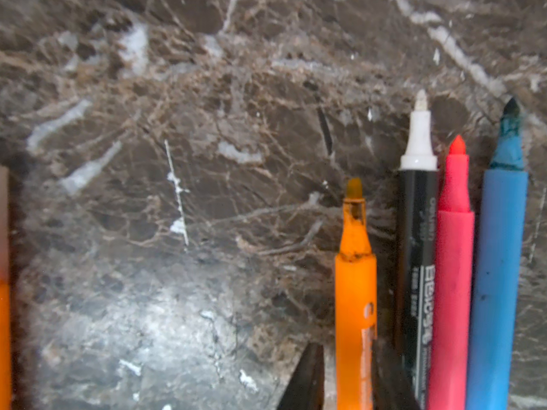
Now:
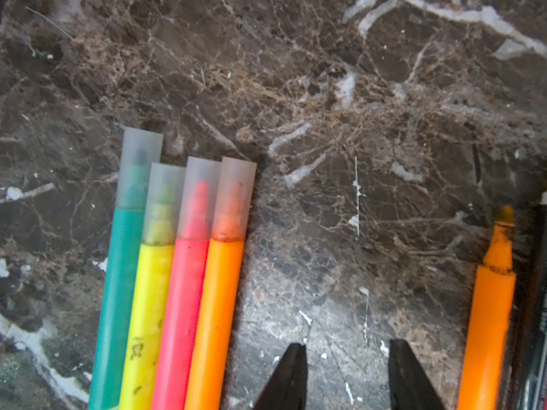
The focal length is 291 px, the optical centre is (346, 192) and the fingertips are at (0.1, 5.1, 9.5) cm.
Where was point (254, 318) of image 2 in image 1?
[52, 387]
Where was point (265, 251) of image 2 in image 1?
[51, 291]
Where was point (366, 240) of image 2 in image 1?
[199, 249]
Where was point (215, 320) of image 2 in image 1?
out of view
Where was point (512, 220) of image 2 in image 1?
[360, 194]
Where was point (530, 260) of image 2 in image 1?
[396, 236]
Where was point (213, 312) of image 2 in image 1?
out of view
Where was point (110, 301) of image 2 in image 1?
out of view
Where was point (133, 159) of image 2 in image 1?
out of view
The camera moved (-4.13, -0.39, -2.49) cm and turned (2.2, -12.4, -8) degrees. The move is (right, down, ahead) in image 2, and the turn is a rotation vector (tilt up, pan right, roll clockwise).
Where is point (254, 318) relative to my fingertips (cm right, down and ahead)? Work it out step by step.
In image 1: (52, 387)
Lens distortion: small
Without the rotation = (52, 387) rotated by (-2.2, 12.4, 8) degrees = (134, 335)
Parallax in x = 134 - 254 = -120 px
Pixels from centre = 134 - 346 = -212 px
Depth = (focal length * move right - pixels from centre * move ahead) / parallax = (291 * (-4.13) - (-212) * (-2.49)) / (-120) = (-1201.83 - 527.88) / (-120) = -1729.71 / (-120) = 14.4 cm
Right of the camera ~ -4.6 cm
Down from the camera ~ 5.8 cm
Offset = (right, down, depth) - fingertips = (-4.6, 5.8, 14.4) - (0.1, 5.1, 9.5) = (-4.7, 0.7, 4.9) cm
Between the fingers? no
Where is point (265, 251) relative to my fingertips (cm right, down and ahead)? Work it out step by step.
In image 1: (51, 291)
Lens distortion: small
Without the rotation = (51, 291) rotated by (-2.2, 12.4, 8) degrees = (146, 254)
Parallax in x = 146 - 265 = -119 px
Pixels from centre = 146 - 346 = -200 px
Depth = (focal length * move right - pixels from centre * move ahead) / parallax = (291 * (-4.13) - (-200) * (-2.49)) / (-119) = (-1201.83 - 498) / (-119) = -1699.83 / (-119) = 14.3 cm
Right of the camera ~ -4.0 cm
Down from the camera ~ 2.7 cm
Offset = (right, down, depth) - fingertips = (-4.0, 2.7, 14.3) - (0.1, 5.1, 9.5) = (-4.1, -2.4, 4.8) cm
Between the fingers? no
